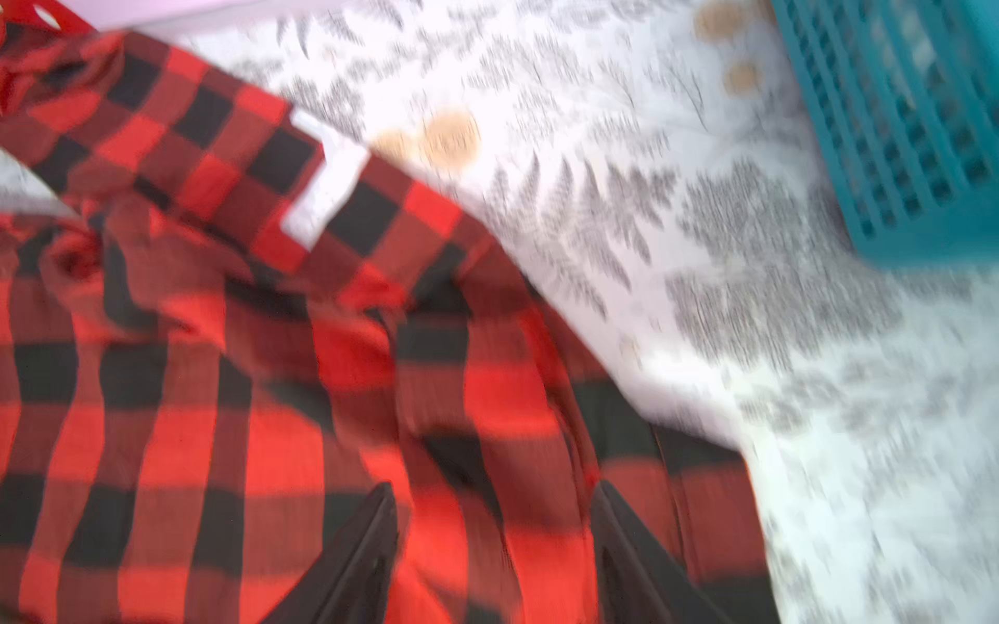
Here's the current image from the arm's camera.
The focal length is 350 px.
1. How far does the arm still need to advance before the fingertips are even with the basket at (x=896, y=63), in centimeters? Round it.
9 centimeters
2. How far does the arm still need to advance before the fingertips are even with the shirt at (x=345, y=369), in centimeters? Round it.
9 centimeters
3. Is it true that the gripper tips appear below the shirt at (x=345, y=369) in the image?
Yes
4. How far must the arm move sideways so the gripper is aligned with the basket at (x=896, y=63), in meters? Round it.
Right 0.16 meters
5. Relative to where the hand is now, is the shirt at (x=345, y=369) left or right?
Left
